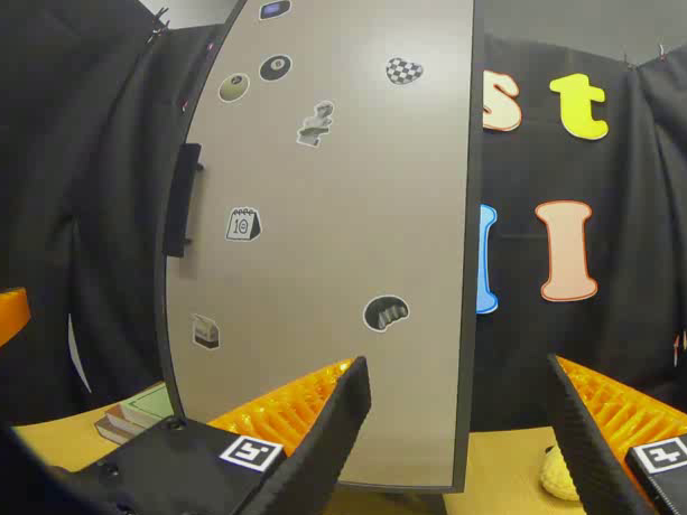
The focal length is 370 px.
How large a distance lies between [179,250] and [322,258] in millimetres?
167

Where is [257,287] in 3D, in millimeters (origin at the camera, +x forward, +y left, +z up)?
(403, 100, -39)

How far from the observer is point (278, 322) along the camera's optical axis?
399 millimetres

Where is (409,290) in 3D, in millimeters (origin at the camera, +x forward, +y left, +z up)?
(373, -69, -40)

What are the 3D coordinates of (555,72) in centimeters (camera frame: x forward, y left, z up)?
(85.4, -64.4, 68.2)

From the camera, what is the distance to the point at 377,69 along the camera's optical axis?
14.98 inches

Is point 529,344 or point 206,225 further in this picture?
point 529,344

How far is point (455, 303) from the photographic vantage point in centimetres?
36.5

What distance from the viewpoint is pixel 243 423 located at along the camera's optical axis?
0.341ft

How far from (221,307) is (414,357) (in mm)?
230

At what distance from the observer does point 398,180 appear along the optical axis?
0.375 m

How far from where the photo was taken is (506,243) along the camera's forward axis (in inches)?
36.25

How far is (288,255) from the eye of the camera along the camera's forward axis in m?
0.396

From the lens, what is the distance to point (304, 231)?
0.393 m

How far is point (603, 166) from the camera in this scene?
80.2cm

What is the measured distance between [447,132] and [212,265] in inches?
12.80

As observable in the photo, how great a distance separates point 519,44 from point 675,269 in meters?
0.972

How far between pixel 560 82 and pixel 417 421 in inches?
44.49

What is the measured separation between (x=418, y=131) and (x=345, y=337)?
27.1 centimetres

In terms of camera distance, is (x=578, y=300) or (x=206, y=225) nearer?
(x=206, y=225)
